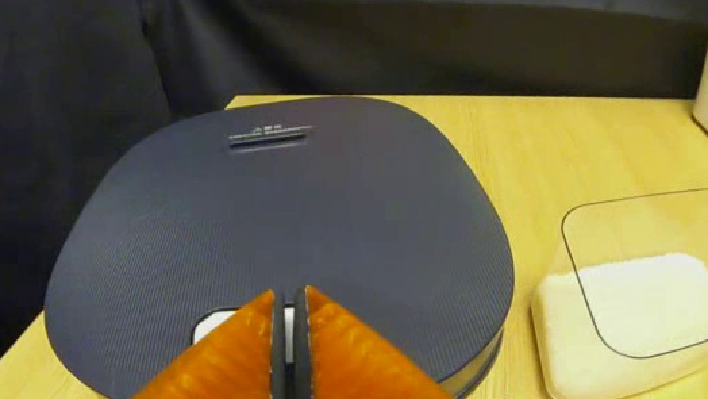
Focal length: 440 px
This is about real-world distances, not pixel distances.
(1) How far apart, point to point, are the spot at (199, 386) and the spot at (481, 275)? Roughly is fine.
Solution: 11 centimetres.
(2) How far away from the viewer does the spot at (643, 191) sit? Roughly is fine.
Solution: 44 centimetres.
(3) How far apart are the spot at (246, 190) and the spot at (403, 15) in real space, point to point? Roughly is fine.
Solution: 56 centimetres.
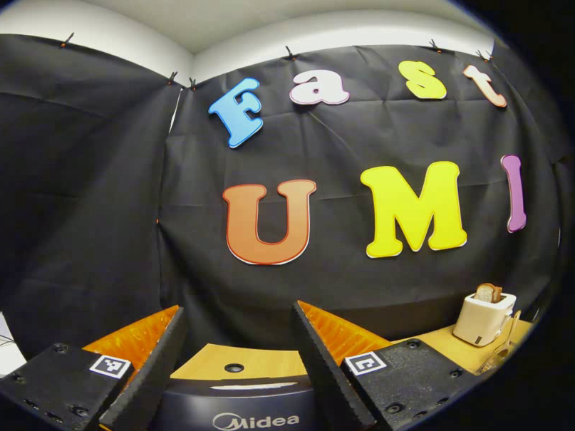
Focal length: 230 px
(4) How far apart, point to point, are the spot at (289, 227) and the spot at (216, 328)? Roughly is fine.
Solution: 49 centimetres.
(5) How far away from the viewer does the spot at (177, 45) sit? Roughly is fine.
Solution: 121 centimetres.
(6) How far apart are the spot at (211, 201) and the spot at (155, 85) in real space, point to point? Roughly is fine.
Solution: 72 centimetres.
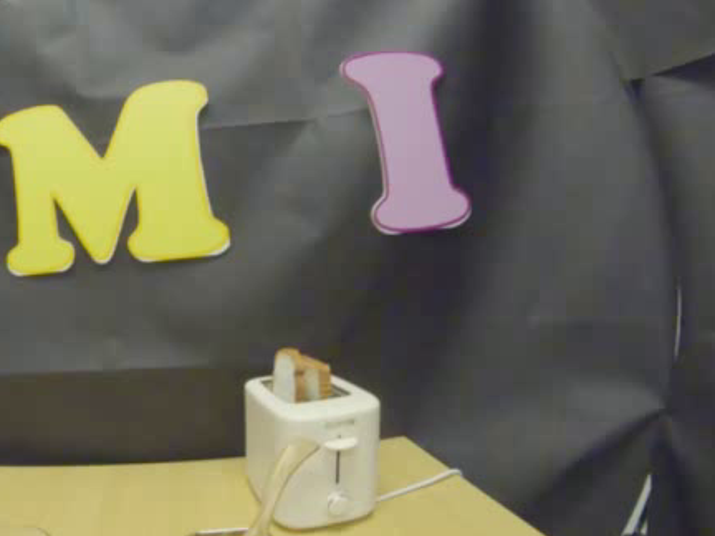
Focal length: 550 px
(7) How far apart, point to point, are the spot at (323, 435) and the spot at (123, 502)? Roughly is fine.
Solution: 31 centimetres.
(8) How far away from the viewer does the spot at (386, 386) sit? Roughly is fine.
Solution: 85 centimetres.
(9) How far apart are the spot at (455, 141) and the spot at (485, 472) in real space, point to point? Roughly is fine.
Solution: 59 centimetres.
